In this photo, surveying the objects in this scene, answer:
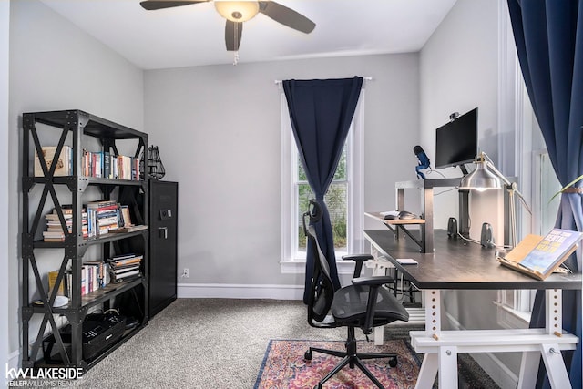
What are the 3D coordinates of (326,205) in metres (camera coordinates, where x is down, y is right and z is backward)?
(0.13, 0.40, -3.16)

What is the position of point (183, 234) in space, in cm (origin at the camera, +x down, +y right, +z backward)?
(48, -130, -331)

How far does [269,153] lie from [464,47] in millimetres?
2045

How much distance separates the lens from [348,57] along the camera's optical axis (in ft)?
10.3

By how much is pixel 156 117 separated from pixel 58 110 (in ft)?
4.16

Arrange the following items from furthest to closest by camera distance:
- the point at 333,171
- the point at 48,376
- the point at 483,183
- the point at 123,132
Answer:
the point at 333,171, the point at 123,132, the point at 48,376, the point at 483,183

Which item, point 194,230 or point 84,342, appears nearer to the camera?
point 84,342

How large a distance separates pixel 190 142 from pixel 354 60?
2.14 m

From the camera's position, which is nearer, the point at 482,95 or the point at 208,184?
the point at 482,95

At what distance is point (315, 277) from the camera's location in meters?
1.74

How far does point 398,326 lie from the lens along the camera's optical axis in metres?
2.54

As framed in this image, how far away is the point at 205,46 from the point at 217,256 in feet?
7.59

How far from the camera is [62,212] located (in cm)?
197

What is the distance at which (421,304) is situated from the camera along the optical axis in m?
2.69

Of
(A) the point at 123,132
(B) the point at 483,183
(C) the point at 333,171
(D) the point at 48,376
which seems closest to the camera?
(B) the point at 483,183

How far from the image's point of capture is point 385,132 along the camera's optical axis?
10.2 ft

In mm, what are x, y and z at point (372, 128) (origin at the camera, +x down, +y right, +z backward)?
(-747, 918, -3133)

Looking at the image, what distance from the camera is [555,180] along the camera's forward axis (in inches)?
58.1

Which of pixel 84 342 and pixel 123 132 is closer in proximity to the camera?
pixel 84 342

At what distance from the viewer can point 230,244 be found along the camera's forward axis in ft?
10.8

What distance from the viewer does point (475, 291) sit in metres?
2.05

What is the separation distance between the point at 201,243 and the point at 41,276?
4.80 feet

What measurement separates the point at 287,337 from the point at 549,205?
81.0 inches
